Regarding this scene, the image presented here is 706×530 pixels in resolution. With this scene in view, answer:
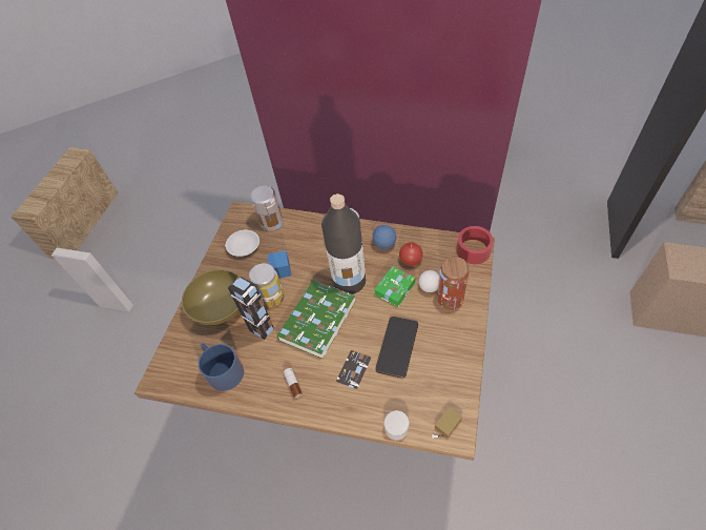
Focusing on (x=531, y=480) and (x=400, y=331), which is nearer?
(x=400, y=331)

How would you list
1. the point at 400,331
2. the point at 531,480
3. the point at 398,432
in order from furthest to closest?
the point at 531,480 → the point at 400,331 → the point at 398,432

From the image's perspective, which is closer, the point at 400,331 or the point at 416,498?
the point at 400,331

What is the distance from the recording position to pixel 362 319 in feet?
4.140

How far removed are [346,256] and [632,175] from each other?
1682mm

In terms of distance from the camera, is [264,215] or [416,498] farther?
[416,498]

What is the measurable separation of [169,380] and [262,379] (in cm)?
21.5

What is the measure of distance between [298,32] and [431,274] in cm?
74.4

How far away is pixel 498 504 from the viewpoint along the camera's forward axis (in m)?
1.751

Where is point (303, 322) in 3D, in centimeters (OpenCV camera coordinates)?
(-12.0, 14.0, 124.2)

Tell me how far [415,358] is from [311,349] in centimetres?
24.7

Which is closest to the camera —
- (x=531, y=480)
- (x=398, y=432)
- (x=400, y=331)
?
(x=398, y=432)

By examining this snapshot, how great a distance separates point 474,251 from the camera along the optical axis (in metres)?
1.298

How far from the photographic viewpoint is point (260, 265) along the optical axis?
49.05 inches

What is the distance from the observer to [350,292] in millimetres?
1301

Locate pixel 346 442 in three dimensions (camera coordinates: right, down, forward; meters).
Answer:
(-0.024, 0.679, 1.931)

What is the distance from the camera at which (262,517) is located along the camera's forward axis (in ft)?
5.920

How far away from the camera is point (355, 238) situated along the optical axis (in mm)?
1142

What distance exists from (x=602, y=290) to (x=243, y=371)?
1.745m

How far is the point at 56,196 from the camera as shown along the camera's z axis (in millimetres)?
2423

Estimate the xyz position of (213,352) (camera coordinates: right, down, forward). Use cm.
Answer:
(-31.8, 20.2, 118.6)

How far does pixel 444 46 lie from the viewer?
1291 millimetres

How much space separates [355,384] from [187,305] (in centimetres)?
46.8
